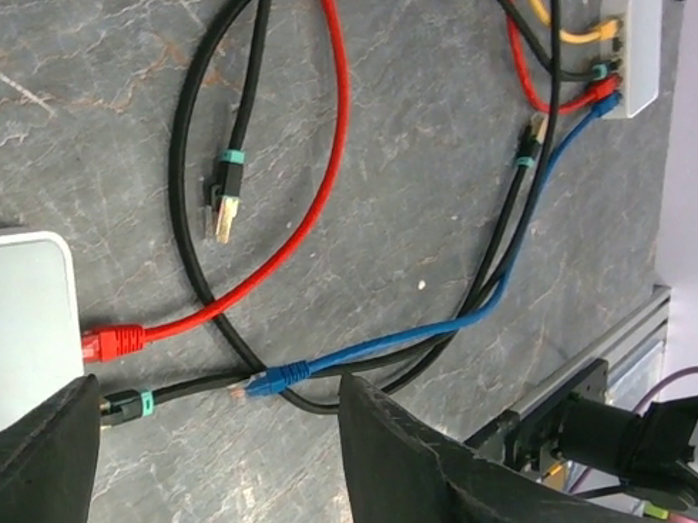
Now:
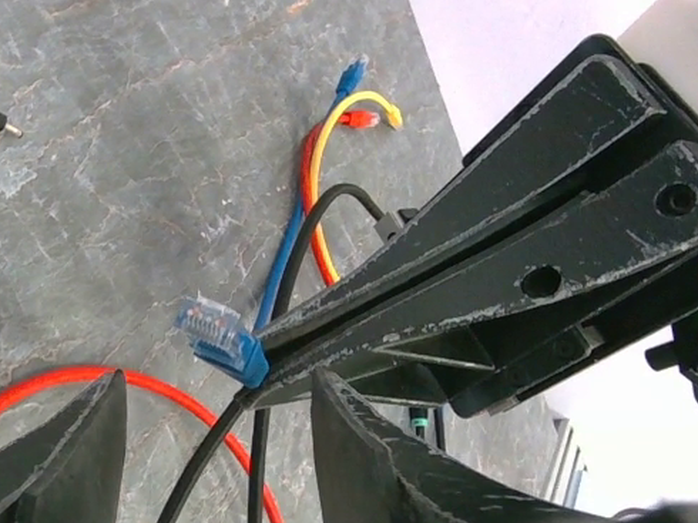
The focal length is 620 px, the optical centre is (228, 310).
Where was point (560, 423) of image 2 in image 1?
[659, 288]
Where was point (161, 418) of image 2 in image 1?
[291, 1]
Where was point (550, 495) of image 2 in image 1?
[618, 337]
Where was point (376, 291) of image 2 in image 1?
moved
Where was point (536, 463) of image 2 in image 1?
[618, 302]
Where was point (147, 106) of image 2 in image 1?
out of view
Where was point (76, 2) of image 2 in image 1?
out of view
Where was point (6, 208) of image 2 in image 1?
out of view
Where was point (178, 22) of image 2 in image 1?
out of view
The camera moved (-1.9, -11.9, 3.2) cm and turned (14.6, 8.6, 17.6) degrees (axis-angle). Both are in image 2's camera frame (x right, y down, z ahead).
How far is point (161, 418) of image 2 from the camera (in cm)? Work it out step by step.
In image 1: (291, 1)
Lens distortion: small
Without the rotation = (291, 1) rotated by (-14.6, -8.6, -17.6) degrees = (132, 186)
Disparity in y = 186 - 418 = -232 px
Pixels from centre = 186 - 310 = -124 px
Depth = (focal length * move down - pixels from centre * move ahead) / disparity = (620 * (-11.9) - (-124) * 3.2) / (-232) = (-7378 - (-396.8)) / (-232) = -6981.2 / (-232) = 30.1 cm
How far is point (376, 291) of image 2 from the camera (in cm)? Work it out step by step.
In image 1: it moved, so can't triangulate
Estimated depth ≈ 16.4 cm
